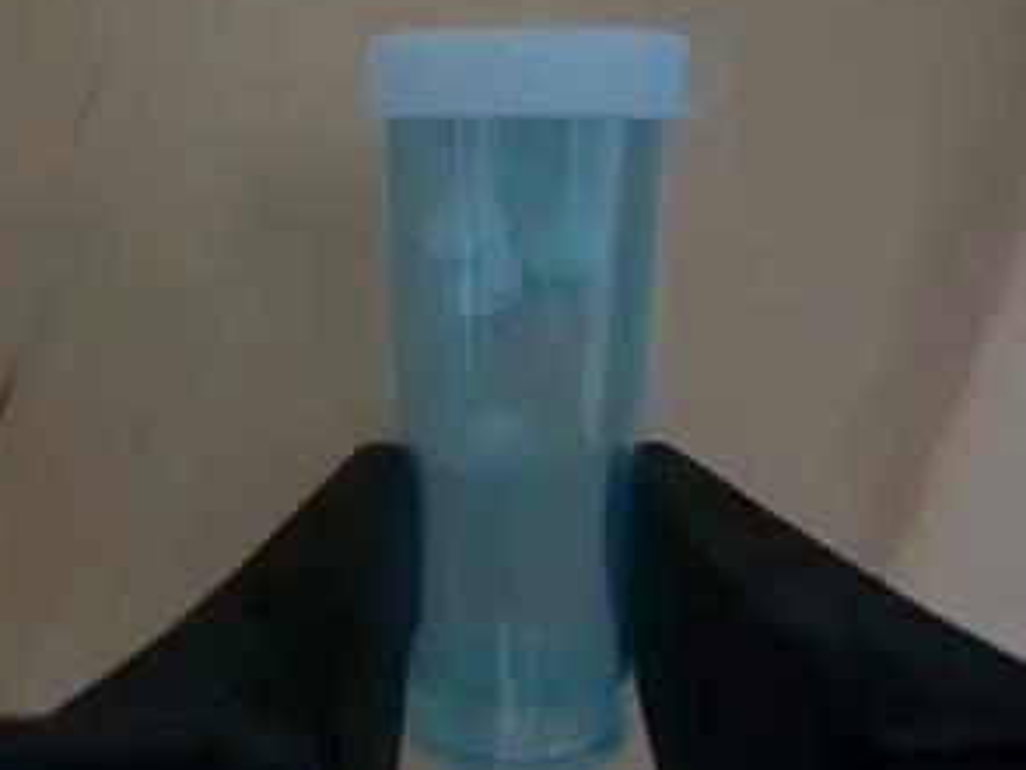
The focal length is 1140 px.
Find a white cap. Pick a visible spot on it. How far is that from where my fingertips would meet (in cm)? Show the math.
Where the fingertips would meet: at (522, 510), depth ≈ 11.0 cm
White cap: at (446, 71), depth ≈ 8.8 cm
Ahead = object depth - fingertip depth = 8.8 - 11.0 = -2.2 cm
Right of the fingertips ≈ -0.8 cm
Down from the fingertips ≈ -3.8 cm
Total distance = sqrt(ahead^2 + right^2 + down^2) = sqrt((-2.2)^2 + (-0.8)^2 + (-3.8)^2) = 4.5 cm
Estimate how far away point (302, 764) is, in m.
0.054
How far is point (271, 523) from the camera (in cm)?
12.6
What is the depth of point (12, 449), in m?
0.117
